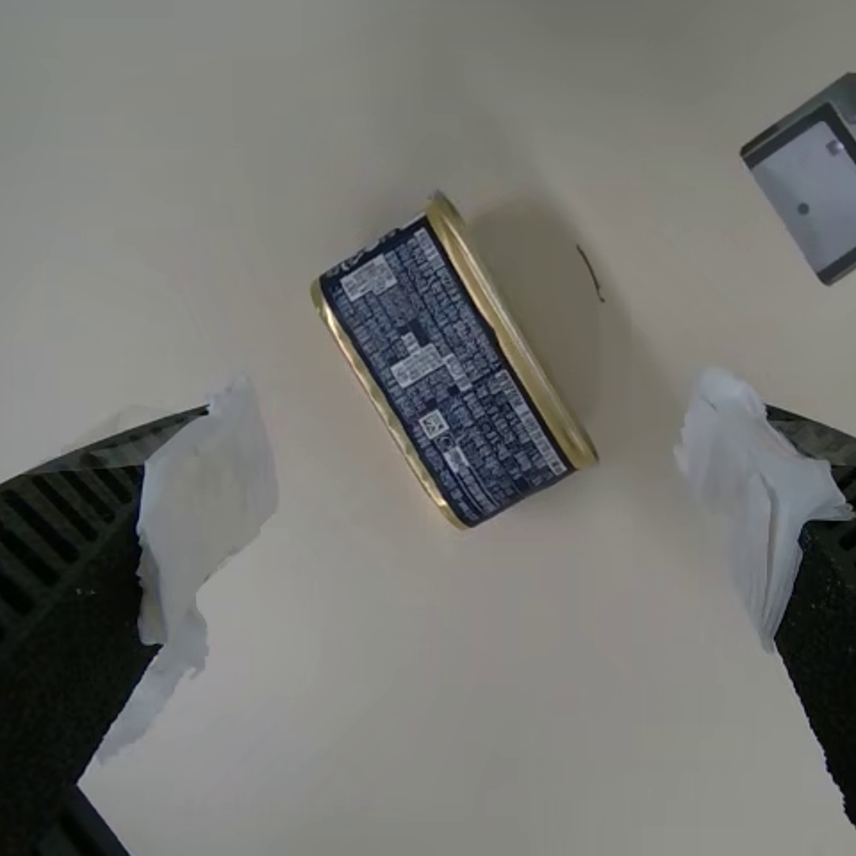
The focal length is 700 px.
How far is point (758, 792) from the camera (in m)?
0.281
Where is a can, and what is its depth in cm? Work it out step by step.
Position in the image: (487, 436)
Edges: (377, 241), (523, 496)
Size in the image = sqrt((523 - 377)**2 + (496 - 241)**2) = 294 px
Actual size ~ 9.0 cm
Depth = focal length * actual size / size in the image = 700 * 9.0 / 294 = 21.4 cm
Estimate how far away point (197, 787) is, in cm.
27.8
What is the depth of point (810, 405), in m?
0.266
